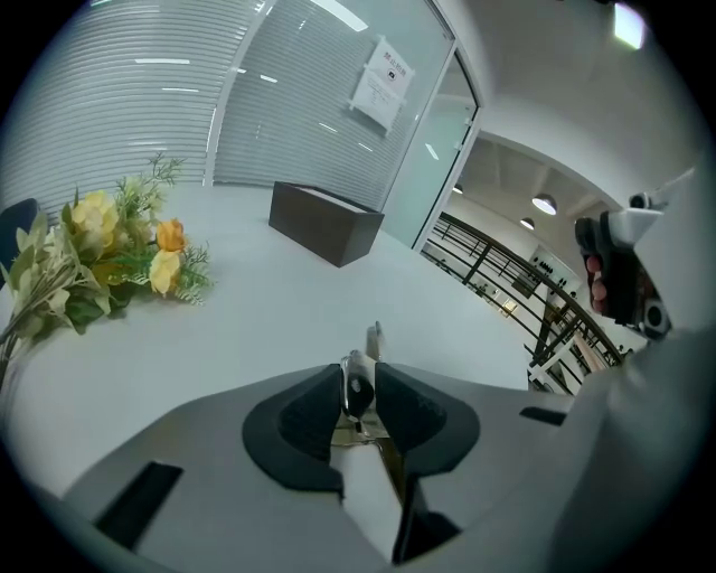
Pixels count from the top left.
Query: How far off is pixel (453, 199) from whoever took this picture? [cm]
Result: 494.7 centimeters
Query: Pixel (356, 298) is how far from the camera? [cm]
Result: 23.6 centimeters
Query: Range to pixel (430, 215)? [cm]
Result: 190.3 centimeters
